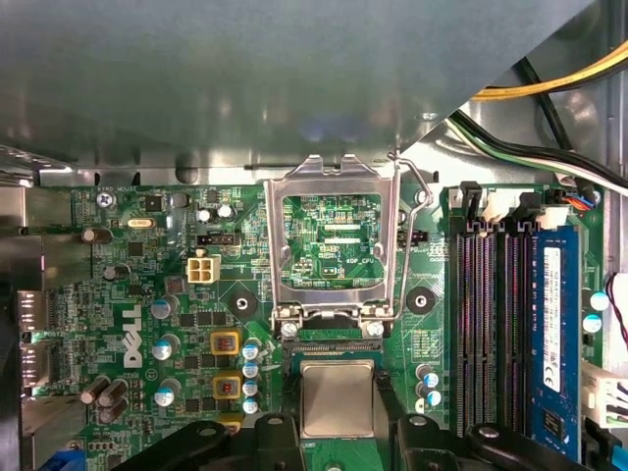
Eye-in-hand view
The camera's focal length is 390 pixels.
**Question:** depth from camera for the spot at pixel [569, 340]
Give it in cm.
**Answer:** 13.7 cm

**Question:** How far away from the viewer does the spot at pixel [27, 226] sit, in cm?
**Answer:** 13.4 cm

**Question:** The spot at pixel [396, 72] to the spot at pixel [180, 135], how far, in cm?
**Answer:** 7.0 cm

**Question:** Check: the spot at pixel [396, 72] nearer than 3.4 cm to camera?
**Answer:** no

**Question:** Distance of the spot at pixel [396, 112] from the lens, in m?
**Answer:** 0.093 m

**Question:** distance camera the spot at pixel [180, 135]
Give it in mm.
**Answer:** 114 mm

